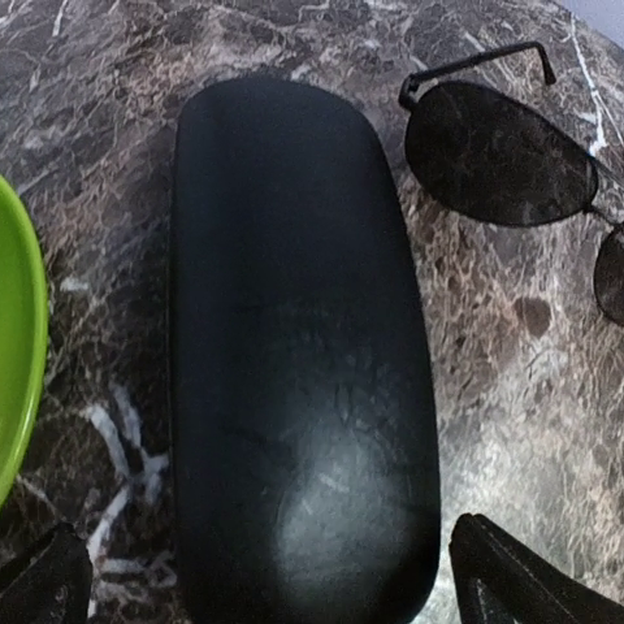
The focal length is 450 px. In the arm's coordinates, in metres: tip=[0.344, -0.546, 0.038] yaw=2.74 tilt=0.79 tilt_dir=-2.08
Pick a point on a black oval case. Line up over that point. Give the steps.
Black oval case: pixel (306, 429)
Going straight down, the gripper lands at: (272, 550)
Error right in the picture ≈ 0.005 m
Error up in the picture ≈ 0.026 m
Picture right, in the arm's axes = (cos(yaw), sin(yaw)) = (cos(2.74), sin(2.74)) = (-0.920, 0.391)
Picture up, in the arm's axes = (-sin(yaw), cos(yaw)) = (-0.391, -0.920)
Move = error right × picture right + error up × picture up = 0.005 × (-0.920, 0.391) + 0.026 × (-0.391, -0.920) = (-0.015, -0.022) m
Target = tip + move = (0.344, -0.546) + (-0.015, -0.022) = (0.329, -0.568) m
Length of the move = √((-0.015)² + (-0.022)²) = 0.027 m
Lined up to begin with (within 0.02 m)? 0.027 ≥ 0.02, so no
